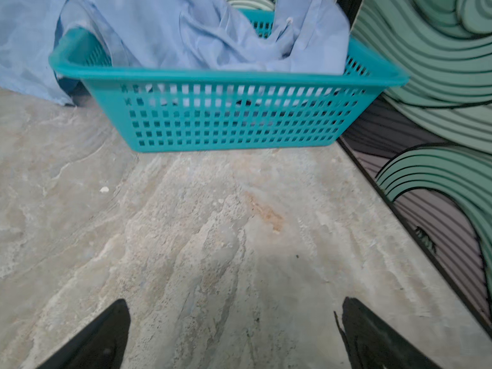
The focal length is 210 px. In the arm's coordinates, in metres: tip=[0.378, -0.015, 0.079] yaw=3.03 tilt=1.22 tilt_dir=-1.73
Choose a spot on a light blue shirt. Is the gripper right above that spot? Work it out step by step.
Light blue shirt: pixel (185, 33)
Spot straight below the gripper: (217, 345)
Gap right in the picture ≈ -0.064 m
Gap up in the picture ≈ 0.328 m
Picture right, in the arm's axes = (cos(yaw), sin(yaw)) = (cos(3.03), sin(3.03)) = (-0.994, 0.111)
Picture up, in the arm's axes = (-sin(yaw), cos(yaw)) = (-0.111, -0.994)
Move = gap right × picture right + gap up × picture up = -0.064 × (-0.994, 0.111) + 0.328 × (-0.111, -0.994) = (0.027, -0.333) m
New position = tip + move = (0.378, -0.015) + (0.027, -0.333) = (0.405, -0.348) m
Length of the move = √(0.027² + (-0.333)²) = 0.334 m
Lined up (within 0.02 m)? 0.334 ≥ 0.02, so no
